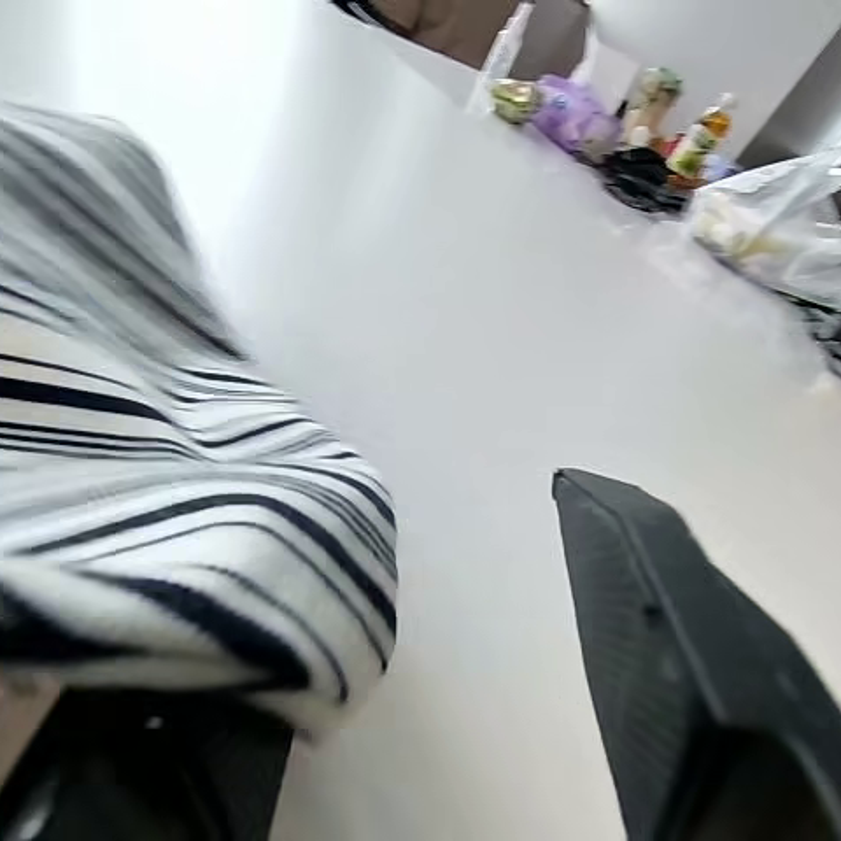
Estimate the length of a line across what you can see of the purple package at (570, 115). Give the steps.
Real size ≈ 12.6 cm
Opposite edges: (537, 82), (598, 143)
Apparent size = sqrt((598 - 537)^2 + (143 - 82)^2) = 86 px
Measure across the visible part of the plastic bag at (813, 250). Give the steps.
Real size ≈ 20.7 cm
Opposite edges: (787, 161), (829, 306)
Apparent size = sqrt((829 - 787)^2 + (306 - 161)^2) = 151 px
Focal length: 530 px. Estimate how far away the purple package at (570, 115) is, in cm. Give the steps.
Distance from the camera = focal length * real size / apparent size = 530 * 12.6 / 86 = 77.7 cm
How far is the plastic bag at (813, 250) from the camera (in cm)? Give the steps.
Distance from the camera = focal length * real size / apparent size = 530 * 20.7 / 151 = 72.7 cm
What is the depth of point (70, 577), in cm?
7.0
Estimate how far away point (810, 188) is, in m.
0.712
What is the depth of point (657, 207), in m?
0.759
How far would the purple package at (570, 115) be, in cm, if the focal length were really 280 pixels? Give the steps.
Distance from the camera = focal length * real size / apparent size = 280 * 12.6 / 86 = 41.0 cm
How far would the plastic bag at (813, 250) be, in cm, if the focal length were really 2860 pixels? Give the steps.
Distance from the camera = focal length * real size / apparent size = 2860 * 20.7 / 151 = 392.1 cm
